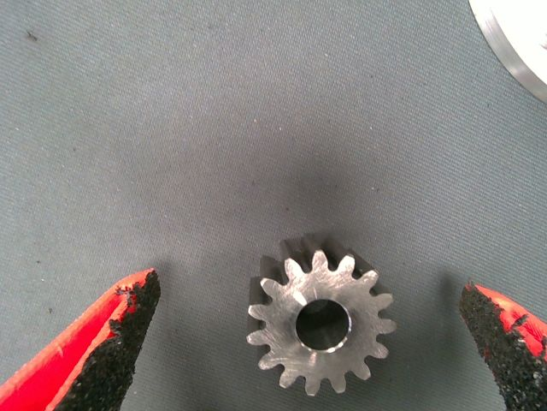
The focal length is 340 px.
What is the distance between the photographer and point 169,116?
0.356 feet

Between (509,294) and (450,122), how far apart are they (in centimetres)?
6.8

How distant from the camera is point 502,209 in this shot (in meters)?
0.120

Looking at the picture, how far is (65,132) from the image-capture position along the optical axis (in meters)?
0.107

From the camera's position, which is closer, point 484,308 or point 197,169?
point 484,308

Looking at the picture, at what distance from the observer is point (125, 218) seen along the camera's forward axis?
111 millimetres

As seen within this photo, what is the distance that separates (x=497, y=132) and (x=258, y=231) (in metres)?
0.091

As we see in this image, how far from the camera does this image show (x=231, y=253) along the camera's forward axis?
115 mm

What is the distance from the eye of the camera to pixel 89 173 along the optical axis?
0.358ft

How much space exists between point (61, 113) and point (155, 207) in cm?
4.2

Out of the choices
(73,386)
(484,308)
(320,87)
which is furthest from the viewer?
(320,87)

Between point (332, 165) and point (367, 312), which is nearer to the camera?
point (367, 312)

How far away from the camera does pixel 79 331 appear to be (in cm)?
7.0

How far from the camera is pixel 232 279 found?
11.6 cm

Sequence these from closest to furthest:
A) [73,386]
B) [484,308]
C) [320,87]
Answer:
[73,386], [484,308], [320,87]

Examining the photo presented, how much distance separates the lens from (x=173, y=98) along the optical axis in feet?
0.354

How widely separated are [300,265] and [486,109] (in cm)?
8.6

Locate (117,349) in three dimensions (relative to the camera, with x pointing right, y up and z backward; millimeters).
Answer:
(-36, -31, -74)

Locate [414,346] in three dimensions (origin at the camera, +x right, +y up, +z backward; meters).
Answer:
(0.050, -0.051, -0.123)

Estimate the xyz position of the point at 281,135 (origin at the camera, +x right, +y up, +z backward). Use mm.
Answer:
(1, 25, -112)

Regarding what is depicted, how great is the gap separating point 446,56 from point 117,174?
117mm

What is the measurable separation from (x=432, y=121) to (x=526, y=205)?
0.047 meters
